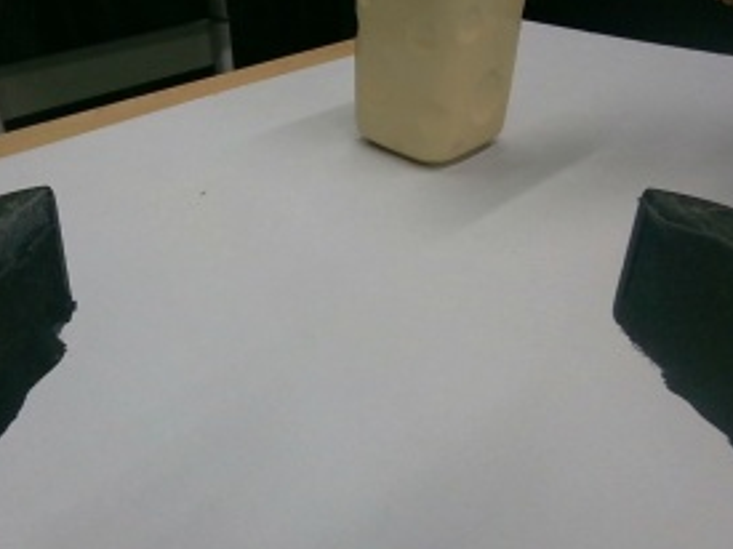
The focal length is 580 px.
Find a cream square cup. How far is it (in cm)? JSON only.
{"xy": [441, 6], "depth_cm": 31.5}
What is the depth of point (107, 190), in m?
0.366
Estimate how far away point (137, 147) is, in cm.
42.0
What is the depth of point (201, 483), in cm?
19.0
